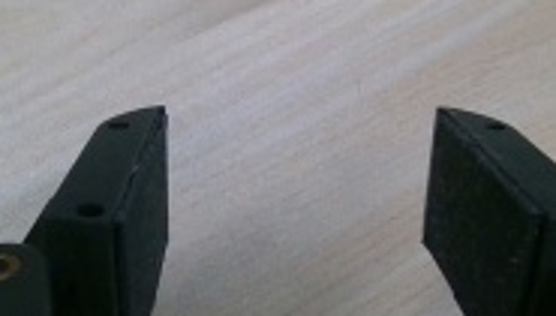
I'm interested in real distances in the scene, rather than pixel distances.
pixel 115,242 to pixel 151,176 straight line	21 mm
pixel 422,130–pixel 181,52 distance	56 mm
lens-to-pixel 250,43 distance	148 mm
pixel 115,242 depth from viewpoint	73 mm
